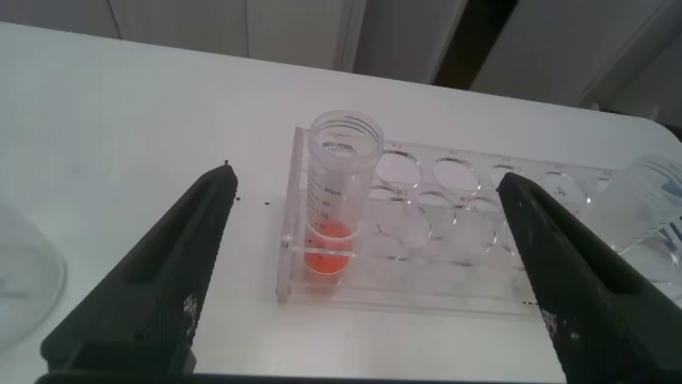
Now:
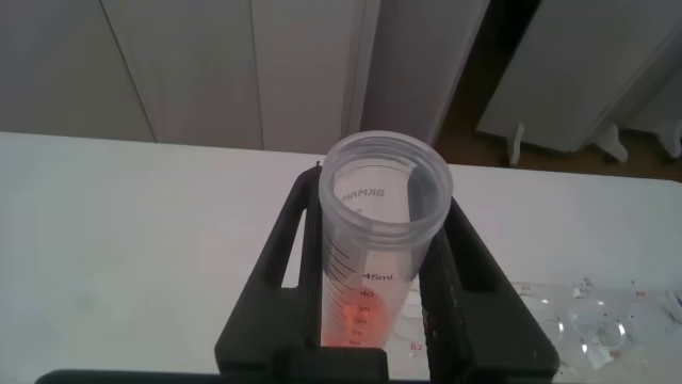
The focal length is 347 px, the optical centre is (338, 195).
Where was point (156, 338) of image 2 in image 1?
[145, 205]
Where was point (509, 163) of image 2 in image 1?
hidden
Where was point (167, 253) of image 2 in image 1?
[157, 136]
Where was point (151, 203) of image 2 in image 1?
[141, 93]
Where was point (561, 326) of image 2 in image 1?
hidden
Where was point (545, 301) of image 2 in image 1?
hidden
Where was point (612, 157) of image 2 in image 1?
hidden
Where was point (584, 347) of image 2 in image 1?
hidden
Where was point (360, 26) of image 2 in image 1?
out of view
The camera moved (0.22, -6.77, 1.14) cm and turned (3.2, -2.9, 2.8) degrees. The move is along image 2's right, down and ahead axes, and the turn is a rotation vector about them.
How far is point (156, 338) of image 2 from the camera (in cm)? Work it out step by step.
In image 1: (145, 205)
Lens distortion: small
Corrected for the turn = (145, 205) rotated by (-3.2, 2.9, -2.8) degrees = (168, 233)
Disparity in y = 233 − 338 = -105 px
Pixels from centre = 233 − 195 = 38 px
Depth = (focal length × move down − pixels from centre × move ahead) / disparity = (347 × (-6.77) − 38 × 1.14) / (-105) = (-2349.19 − 43.32) / (-105) = -2392.51 / (-105) = 22.8 cm
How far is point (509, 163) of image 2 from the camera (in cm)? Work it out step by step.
In image 1: hidden, so can't triangulate
Depth by eye ≈ 138.7 cm
